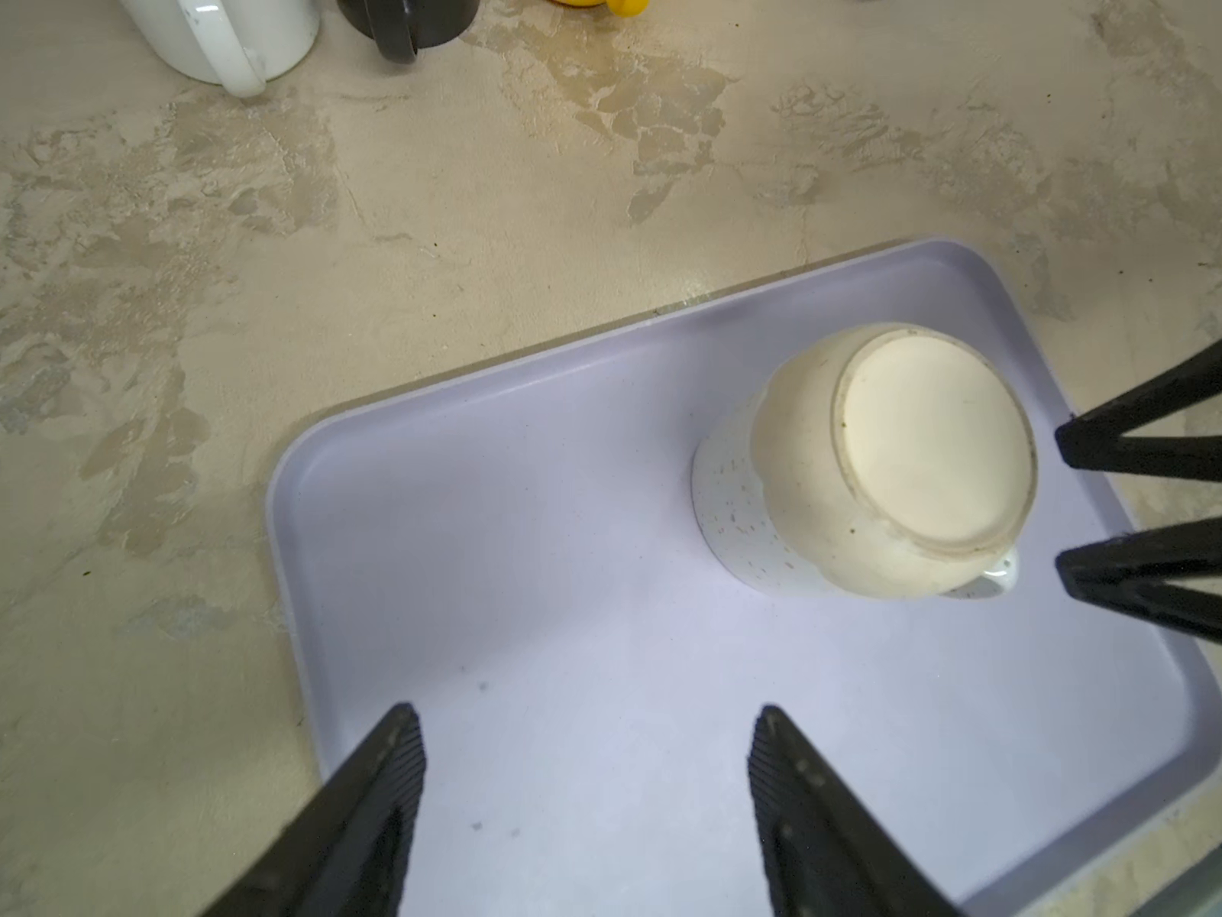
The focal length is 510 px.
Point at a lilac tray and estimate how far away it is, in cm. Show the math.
Position in the image: (523, 636)
Edge pixels: (319, 770), (1131, 527)
Apparent span = √((1131 - 319)² + (770 - 527)²) = 848 px
Actual span ≈ 38.4 cm
Distance = focal length · actual span / apparent span = 510 · 38.4 / 848 = 23.1 cm
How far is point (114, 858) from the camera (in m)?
0.180
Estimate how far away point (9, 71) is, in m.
0.248
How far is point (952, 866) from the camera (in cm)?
21.4
